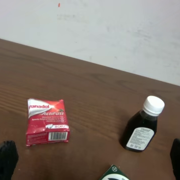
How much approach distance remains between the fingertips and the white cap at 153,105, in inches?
Approx. 5.8 inches.

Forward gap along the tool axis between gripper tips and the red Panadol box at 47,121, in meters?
About 0.153 meters, forward only.

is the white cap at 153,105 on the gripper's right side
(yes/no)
yes

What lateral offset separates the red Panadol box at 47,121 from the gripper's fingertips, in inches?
Roughly 2.8 inches left for the red Panadol box at 47,121.

